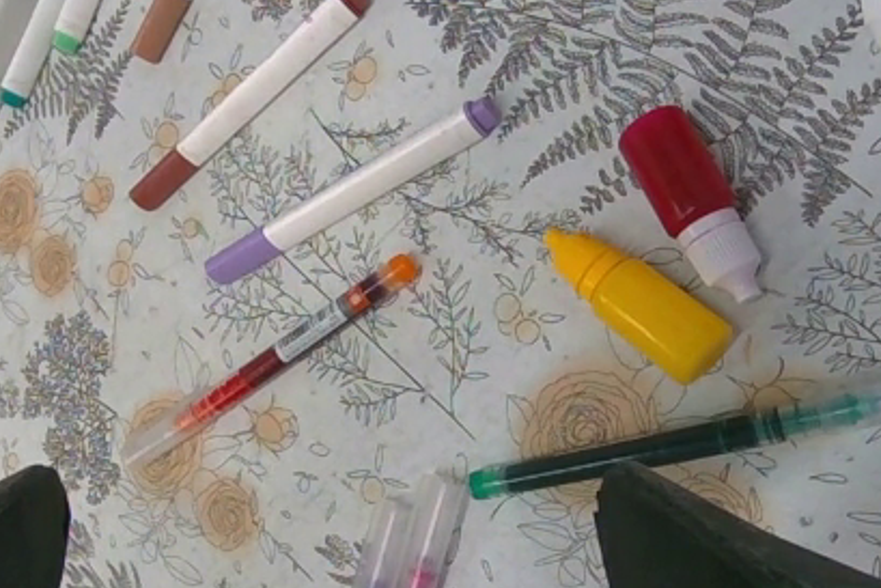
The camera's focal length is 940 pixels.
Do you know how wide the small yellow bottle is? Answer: Something like 2.1 cm.
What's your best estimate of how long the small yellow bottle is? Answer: I'd put the small yellow bottle at 6.2 cm.
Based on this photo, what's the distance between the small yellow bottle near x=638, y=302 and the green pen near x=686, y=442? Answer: That's roughly 4.1 cm.
